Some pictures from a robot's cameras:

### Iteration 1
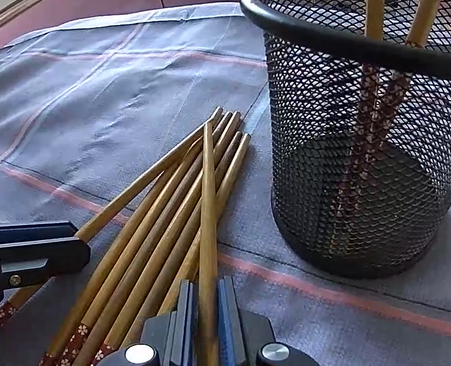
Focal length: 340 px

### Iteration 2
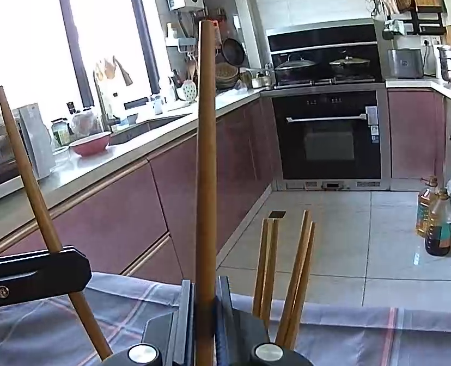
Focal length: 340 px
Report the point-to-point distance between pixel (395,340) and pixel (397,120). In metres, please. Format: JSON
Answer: {"estimate_m": 2.110}
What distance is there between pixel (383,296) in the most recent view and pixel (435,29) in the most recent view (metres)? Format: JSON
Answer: {"estimate_m": 2.149}
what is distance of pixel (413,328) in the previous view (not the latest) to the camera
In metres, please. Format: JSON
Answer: {"estimate_m": 0.104}
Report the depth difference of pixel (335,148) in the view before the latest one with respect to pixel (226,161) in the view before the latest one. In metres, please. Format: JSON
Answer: {"estimate_m": -0.085}
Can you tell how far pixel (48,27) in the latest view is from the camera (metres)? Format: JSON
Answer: {"estimate_m": 1.521}
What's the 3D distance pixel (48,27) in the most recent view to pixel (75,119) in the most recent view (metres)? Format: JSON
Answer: {"estimate_m": 0.603}
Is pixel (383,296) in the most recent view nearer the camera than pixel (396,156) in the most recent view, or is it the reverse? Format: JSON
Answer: {"estimate": "pixel (383,296) in the most recent view"}
